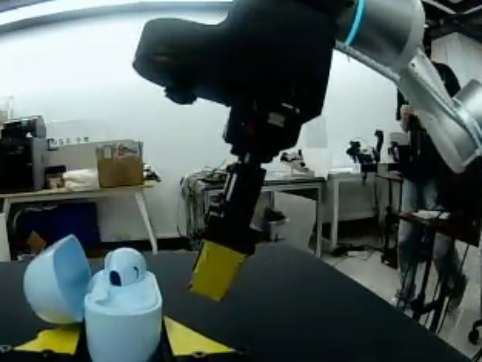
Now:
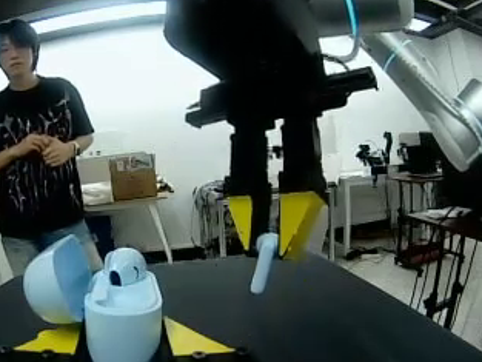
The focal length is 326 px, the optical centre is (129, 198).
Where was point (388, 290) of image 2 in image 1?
[375, 289]
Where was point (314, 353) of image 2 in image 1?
[299, 357]
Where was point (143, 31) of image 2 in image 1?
[137, 18]
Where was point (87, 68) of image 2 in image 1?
[79, 53]
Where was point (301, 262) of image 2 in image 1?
[293, 261]
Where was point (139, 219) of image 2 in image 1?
[124, 207]
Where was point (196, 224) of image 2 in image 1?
[182, 213]
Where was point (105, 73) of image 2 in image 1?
[96, 59]
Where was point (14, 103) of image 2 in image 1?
moved
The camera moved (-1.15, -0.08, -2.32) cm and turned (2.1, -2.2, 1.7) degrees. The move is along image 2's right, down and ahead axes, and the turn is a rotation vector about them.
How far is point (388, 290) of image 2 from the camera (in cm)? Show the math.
In image 1: (375, 289)
Lens distortion: too large to triangulate
Depth by eye ≈ 166.6 cm
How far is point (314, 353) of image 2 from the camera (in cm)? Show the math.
In image 1: (299, 357)
Lens distortion: too large to triangulate
Depth by eye ≈ 28.3 cm
